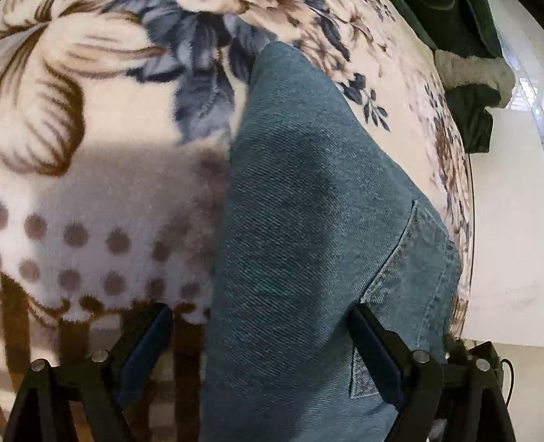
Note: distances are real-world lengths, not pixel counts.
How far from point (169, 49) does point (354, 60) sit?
199 mm

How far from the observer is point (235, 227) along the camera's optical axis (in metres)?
0.109

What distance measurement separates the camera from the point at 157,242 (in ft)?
0.358

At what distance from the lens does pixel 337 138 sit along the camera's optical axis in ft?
0.387

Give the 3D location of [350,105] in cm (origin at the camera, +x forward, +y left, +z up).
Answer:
(19.6, -7.2, 10.6)

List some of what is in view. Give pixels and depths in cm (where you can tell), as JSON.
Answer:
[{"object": "pocket", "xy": [412, 285]}, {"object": "floral blanket", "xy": [97, 126], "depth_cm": 9.1}, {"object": "folded denim pants", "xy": [317, 246], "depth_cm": 10.6}]

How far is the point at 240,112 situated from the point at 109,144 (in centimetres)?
7.9

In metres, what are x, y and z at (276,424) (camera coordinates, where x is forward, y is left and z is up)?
(0.087, -0.004, -0.098)

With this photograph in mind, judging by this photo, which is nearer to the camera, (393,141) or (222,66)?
(222,66)

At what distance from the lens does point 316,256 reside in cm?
10.6

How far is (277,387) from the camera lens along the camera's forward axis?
0.302 ft

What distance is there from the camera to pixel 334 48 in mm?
198

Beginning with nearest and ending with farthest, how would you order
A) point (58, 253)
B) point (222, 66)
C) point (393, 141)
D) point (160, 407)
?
point (58, 253), point (160, 407), point (222, 66), point (393, 141)

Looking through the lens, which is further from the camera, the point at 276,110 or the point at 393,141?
the point at 393,141

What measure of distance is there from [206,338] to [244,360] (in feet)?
0.087

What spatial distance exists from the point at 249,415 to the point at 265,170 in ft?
0.378

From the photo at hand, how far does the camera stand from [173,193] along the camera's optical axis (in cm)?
11.5

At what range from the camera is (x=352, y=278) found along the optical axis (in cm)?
11.9
